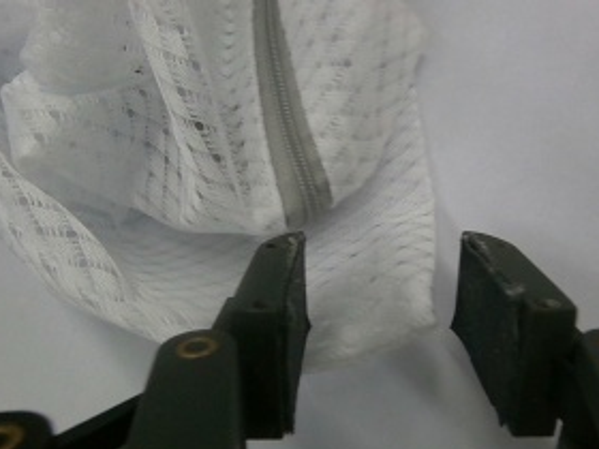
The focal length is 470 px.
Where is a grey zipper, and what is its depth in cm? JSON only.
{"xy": [292, 150], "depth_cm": 13.1}
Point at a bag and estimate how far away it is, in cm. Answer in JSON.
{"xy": [375, 279], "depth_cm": 10.9}
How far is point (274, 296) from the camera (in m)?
0.08
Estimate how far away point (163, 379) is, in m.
0.06
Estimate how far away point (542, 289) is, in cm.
7.3
